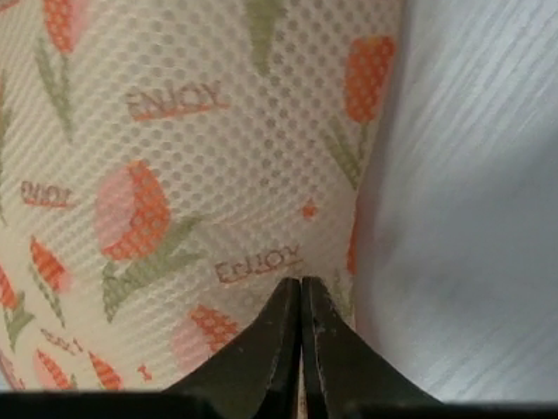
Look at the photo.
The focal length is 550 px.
Out of the point at (280, 92) and the point at (241, 391), the one further from the camera is the point at (280, 92).
The distance between the lens and the point at (474, 398) is 15.7 cm.
Measured from the camera, the point at (149, 265) is 14.6 cm away.
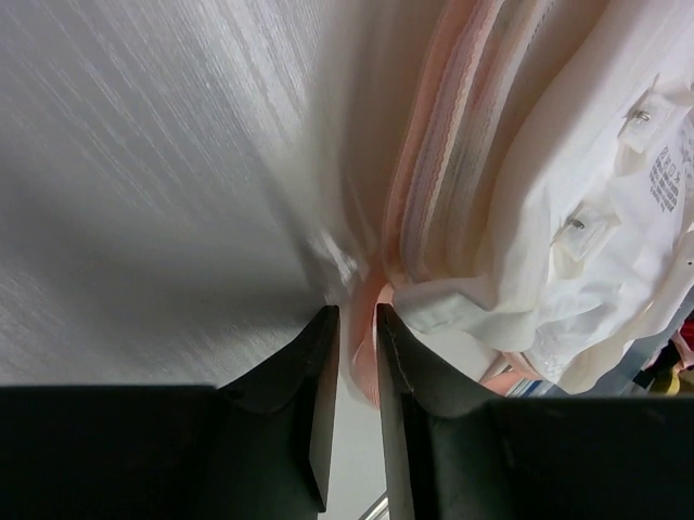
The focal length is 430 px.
Out of the point at (399, 365) and the point at (583, 197), the one further from the camera is the point at (583, 197).
The distance between the lens and the point at (101, 65) is 7.5 cm.
Measured from the camera, the point at (426, 390) is 7.6 cm away.
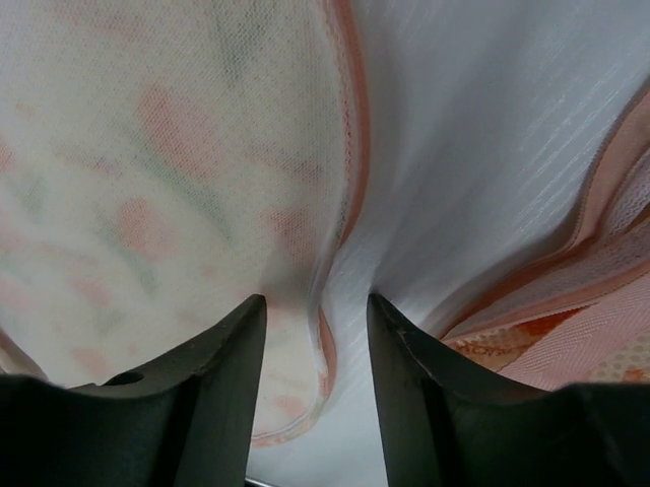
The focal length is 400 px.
Out of the point at (435, 324) and the point at (265, 198), the one further from the camera is the point at (435, 324).
The distance between the lens and the point at (644, 380) is 11.8 cm.
Measured from the camera, the point at (20, 244) is 15.7 cm away.
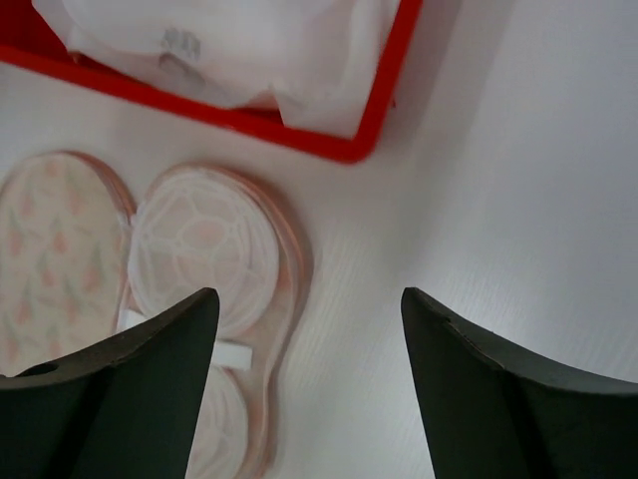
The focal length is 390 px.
Out of the point at (506, 82) and the point at (105, 173), the one further from the camera is the point at (105, 173).
The distance between the lens and the point at (86, 309) is 40.1 cm.
Measured from the camera, the point at (617, 60) is 27.4 cm away.
